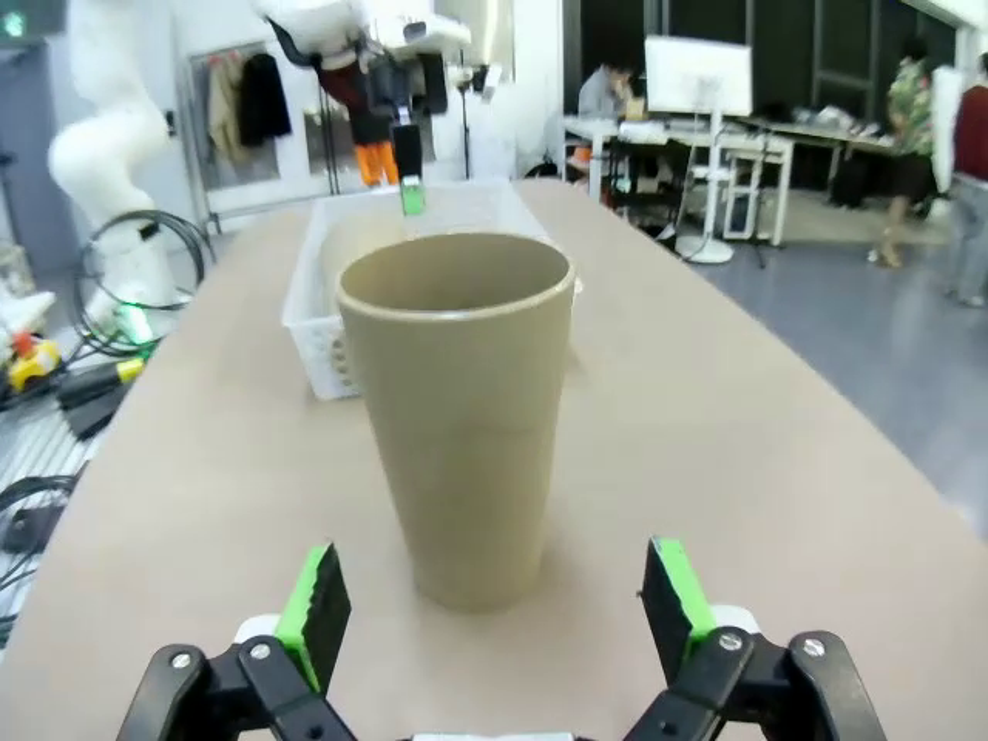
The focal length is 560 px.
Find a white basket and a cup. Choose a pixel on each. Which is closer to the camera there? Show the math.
White basket: pixel (365, 223), depth ~ 59.3 cm
Cup: pixel (454, 317), depth ~ 15.9 cm
Depths: 15.9 < 59.3
Answer: cup
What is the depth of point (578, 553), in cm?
28.5
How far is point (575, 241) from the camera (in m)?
0.704
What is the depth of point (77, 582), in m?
0.257
